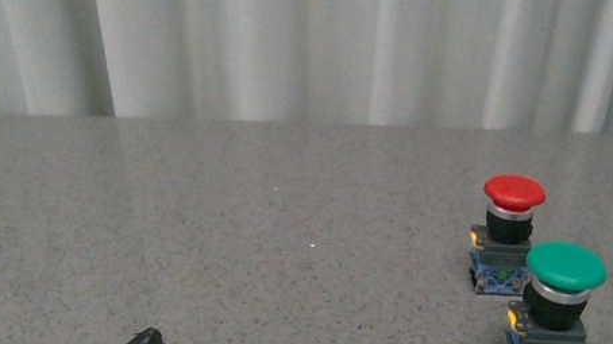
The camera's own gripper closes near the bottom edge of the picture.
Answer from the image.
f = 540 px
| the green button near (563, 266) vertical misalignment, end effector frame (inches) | down 3.2 |
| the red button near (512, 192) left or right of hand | right |
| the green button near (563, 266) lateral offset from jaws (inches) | right 4.1 |
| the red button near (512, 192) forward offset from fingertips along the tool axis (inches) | 8.8 |
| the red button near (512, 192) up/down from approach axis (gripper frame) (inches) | down 3.2 |
